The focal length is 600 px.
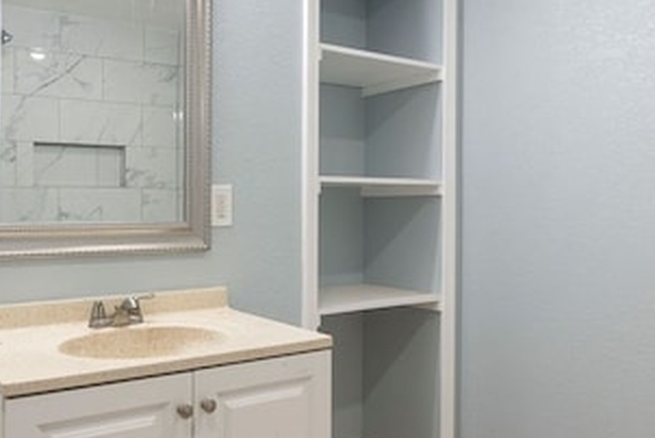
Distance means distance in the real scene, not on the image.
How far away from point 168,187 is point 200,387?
0.69 m

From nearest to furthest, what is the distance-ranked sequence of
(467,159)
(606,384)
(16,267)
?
(16,267) → (606,384) → (467,159)

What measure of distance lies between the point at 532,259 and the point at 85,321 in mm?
1580

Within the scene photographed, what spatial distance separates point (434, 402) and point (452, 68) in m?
1.29

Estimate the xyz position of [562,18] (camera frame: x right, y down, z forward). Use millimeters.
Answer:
(735, -655, 2268)

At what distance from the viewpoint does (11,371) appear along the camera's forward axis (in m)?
1.01

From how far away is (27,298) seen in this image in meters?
1.41

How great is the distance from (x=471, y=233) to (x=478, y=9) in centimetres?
84

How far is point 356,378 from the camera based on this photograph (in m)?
2.73

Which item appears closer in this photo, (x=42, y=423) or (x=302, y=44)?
(x=42, y=423)

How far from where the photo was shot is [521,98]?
2.37 metres

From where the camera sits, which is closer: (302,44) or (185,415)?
(185,415)

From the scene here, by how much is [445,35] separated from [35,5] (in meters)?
1.55

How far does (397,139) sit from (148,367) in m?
1.75

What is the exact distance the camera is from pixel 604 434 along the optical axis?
216 centimetres

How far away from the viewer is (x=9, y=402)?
0.94 m

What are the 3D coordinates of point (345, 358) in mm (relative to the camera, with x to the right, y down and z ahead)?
(59, 617, 2694)

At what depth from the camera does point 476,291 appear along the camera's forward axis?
8.25 feet

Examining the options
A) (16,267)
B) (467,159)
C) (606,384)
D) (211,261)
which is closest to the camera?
(16,267)

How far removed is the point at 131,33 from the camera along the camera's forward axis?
161 cm

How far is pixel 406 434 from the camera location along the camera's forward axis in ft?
8.47

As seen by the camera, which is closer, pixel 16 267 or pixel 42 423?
pixel 42 423

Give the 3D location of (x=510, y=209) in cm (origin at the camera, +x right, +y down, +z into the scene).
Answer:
(63, -3, 241)
